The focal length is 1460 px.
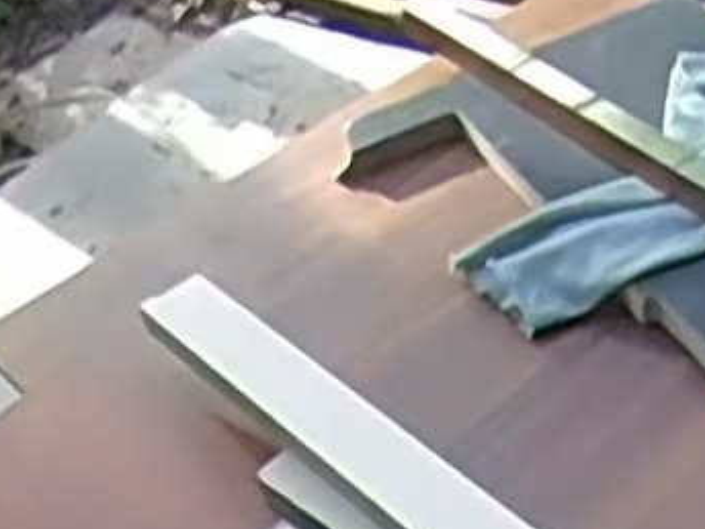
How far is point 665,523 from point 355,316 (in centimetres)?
18.6

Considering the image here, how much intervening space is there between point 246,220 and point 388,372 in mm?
171

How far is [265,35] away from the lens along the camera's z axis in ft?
7.45

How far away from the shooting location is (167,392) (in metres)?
0.71

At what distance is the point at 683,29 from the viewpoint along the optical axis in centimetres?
83.4

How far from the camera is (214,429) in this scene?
682 millimetres

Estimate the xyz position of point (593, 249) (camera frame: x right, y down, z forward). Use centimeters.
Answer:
(11.7, -0.7, 70.3)

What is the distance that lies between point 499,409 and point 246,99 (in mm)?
1489

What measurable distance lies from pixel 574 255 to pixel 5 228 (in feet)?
4.40

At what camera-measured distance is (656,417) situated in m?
0.65

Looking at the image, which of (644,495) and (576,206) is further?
(576,206)

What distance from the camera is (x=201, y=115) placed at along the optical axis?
6.905ft

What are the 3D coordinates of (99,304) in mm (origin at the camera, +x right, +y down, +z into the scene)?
(-129, 20, 765)

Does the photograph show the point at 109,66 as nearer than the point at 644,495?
No

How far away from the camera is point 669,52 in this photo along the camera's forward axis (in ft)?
2.70

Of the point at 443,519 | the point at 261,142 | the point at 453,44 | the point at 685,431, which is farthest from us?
the point at 261,142

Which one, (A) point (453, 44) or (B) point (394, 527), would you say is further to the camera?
(A) point (453, 44)

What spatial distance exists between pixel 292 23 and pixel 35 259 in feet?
2.01

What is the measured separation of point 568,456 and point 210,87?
1602mm

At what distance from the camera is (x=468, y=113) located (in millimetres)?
845

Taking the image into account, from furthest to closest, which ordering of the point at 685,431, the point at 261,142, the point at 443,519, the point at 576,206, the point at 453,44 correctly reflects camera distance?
the point at 261,142
the point at 453,44
the point at 576,206
the point at 685,431
the point at 443,519

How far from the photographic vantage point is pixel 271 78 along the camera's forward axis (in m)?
2.11

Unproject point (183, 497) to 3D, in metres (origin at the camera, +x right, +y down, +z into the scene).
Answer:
(-0.075, 0.103, 0.661)
